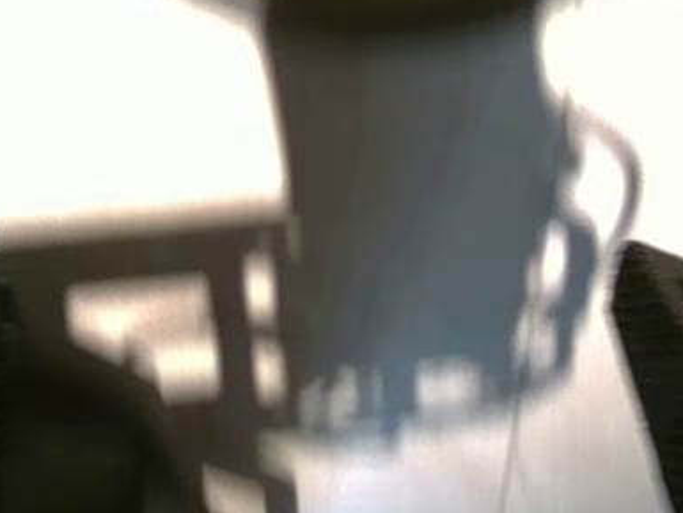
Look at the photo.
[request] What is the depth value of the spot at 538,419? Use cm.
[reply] ~62.6 cm
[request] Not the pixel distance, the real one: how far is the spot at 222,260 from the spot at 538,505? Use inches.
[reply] ~10.8 in
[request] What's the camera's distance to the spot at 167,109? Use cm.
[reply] ~46.2 cm
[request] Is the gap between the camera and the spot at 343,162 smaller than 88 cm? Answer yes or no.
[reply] Yes
